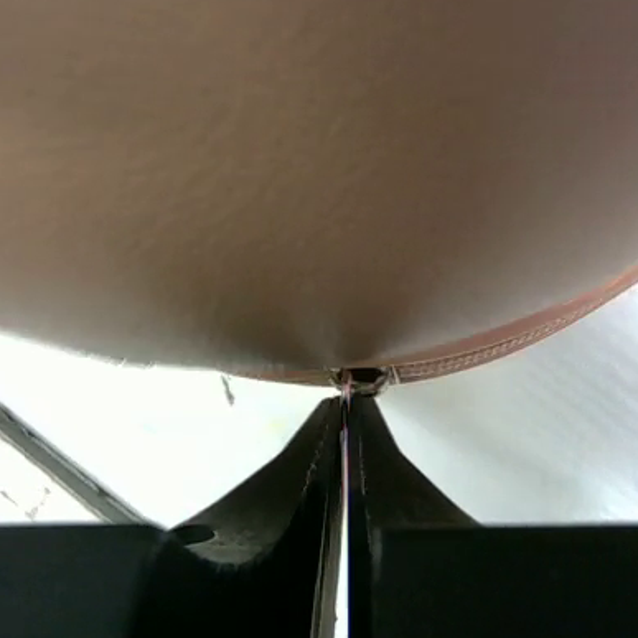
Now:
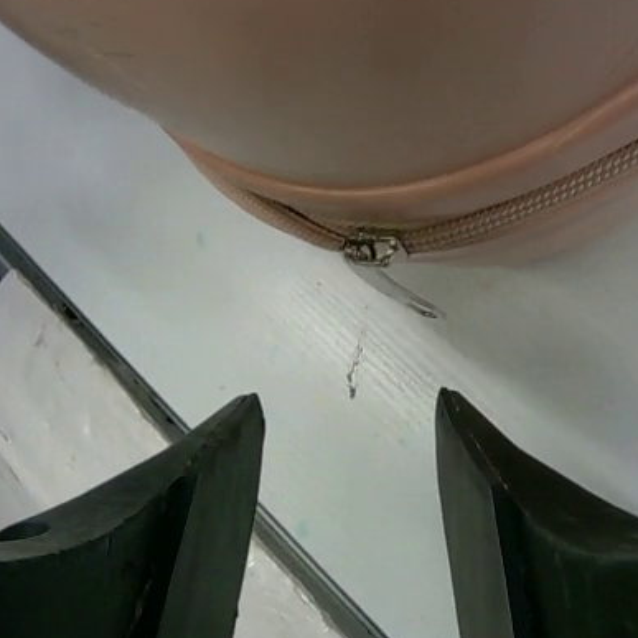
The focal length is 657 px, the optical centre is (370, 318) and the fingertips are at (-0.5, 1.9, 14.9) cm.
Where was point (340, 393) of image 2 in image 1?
[218, 398]
